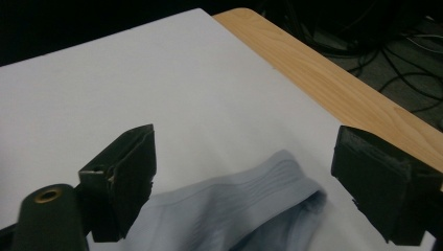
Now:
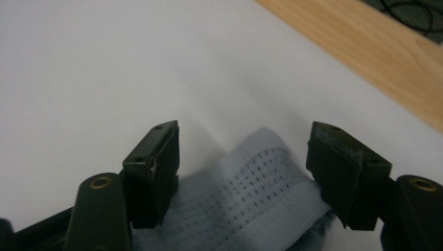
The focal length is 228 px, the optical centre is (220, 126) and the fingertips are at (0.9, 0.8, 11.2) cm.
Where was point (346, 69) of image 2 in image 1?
[338, 122]
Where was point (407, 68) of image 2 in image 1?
[386, 126]
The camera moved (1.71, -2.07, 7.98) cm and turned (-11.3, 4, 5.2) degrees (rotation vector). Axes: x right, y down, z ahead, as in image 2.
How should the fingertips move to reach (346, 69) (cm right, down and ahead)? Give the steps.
Same point in image 1: (338, 122)
Lens distortion: small
With the camera's turn undone = (338, 122) rotated by (11.3, -4, -5.2) degrees = (319, 67)
Parallax in x = 319 - 346 = -27 px
Pixels from centre = 319 - 220 = 99 px
Depth = (focal length × move right - pixels from centre × move ahead) / parallax = (228 × 1.71 - 99 × 7.98) / (-27) = (389.88 - 790.02) / (-27) = -400.14 / (-27) = 14.8 cm
Right of the camera = (x - centre x) × depth / focal length = (346 - 220) × 14.8 / 228 = 8.2 cm
Down from the camera = (y - centre y) × depth / focal length = (69 - 126) × 14.8 / 228 = -3.7 cm
Offset = (right, down, depth) - fingertips = (8.2, -3.7, 14.8) - (0.9, 0.8, 11.2) = (7.3, -4.5, 3.6) cm
Between the fingers? no
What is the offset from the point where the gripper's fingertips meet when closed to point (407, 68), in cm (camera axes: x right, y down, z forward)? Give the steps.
Same point in image 1: (386, 126)
Lens distortion: small
With the camera's turn undone = (386, 126) rotated by (11.3, -4, -5.2) degrees = (364, 67)
Parallax in x = 364 - 407 = -43 px
Pixels from centre = 364 - 220 = 144 px
Depth = (focal length × move right - pixels from centre × move ahead) / parallax = (228 × 1.71 - 144 × 7.98) / (-43) = (389.88 - 1149.12) / (-43) = -759.24 / (-43) = 17.7 cm
Right of the camera ≈ 14.7 cm
Down from the camera ≈ -4.5 cm
Offset = (right, down, depth) - fingertips = (14.7, -4.5, 17.7) - (0.9, 0.8, 11.2) = (13.8, -5.3, 6.5) cm
Between the fingers? no
